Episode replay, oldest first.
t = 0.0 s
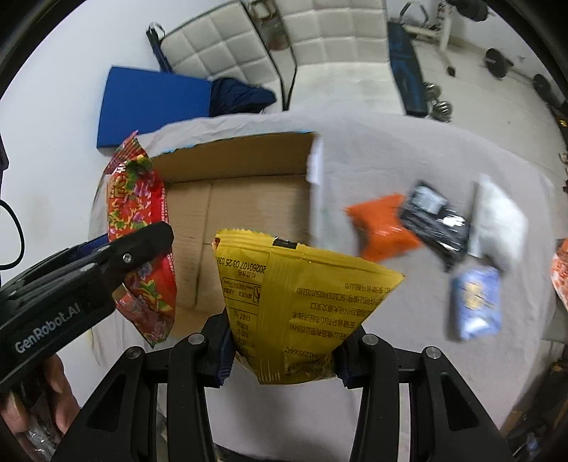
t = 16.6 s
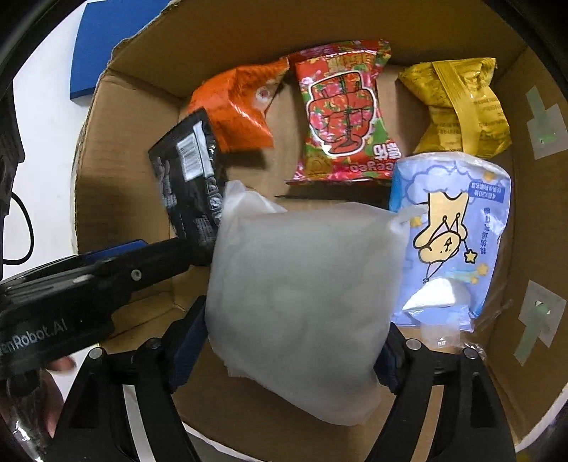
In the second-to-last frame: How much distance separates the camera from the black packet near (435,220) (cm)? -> From where the picture was taken, the black packet near (435,220) is about 25.0 centimetres away.
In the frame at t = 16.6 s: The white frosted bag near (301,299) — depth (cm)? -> The white frosted bag near (301,299) sits 8.5 centimetres from the camera.
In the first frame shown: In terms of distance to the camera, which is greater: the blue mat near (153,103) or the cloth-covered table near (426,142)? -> In terms of distance to the camera, between the blue mat near (153,103) and the cloth-covered table near (426,142) the larger belongs to the blue mat.
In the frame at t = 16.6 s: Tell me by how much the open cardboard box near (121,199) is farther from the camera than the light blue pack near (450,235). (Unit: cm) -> Relative to the light blue pack near (450,235), the open cardboard box near (121,199) is further back by 7.1 centimetres.
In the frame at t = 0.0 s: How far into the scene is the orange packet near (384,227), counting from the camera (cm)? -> The orange packet near (384,227) lies at roughly 25.3 centimetres from the camera.
